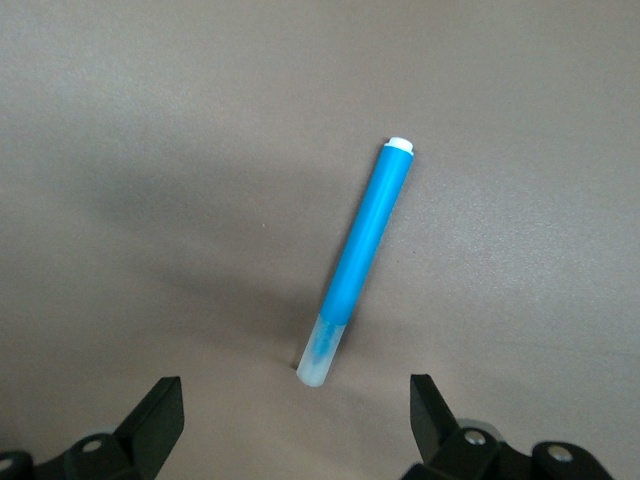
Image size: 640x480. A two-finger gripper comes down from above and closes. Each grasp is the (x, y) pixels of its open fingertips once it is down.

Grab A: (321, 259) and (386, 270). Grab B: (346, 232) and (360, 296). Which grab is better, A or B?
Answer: A

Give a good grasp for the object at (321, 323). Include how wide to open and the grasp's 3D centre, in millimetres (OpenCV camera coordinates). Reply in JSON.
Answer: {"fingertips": [[318, 251], [387, 277]], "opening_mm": 38, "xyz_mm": [16, 12, 200]}

